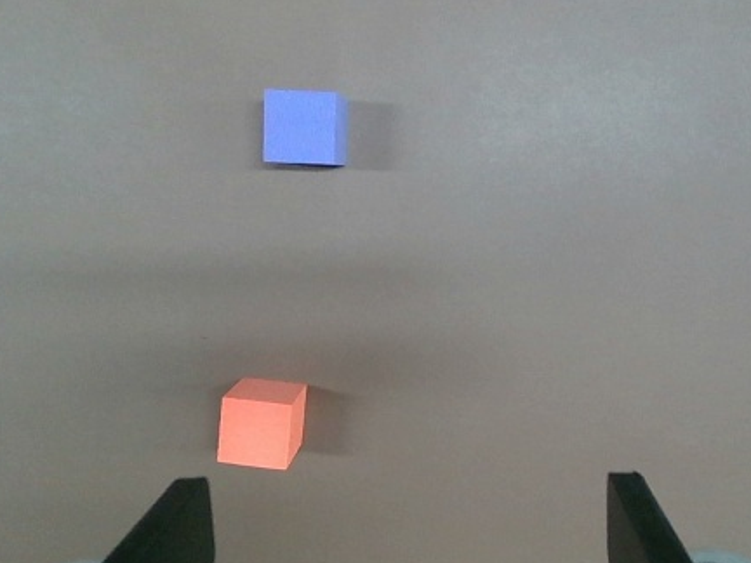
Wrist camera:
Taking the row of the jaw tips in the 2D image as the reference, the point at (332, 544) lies below it.
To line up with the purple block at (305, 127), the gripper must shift left.
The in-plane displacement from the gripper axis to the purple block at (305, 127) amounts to 108 mm left and 108 mm up.
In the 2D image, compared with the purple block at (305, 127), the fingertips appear lower.
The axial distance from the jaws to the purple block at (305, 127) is 403 mm.
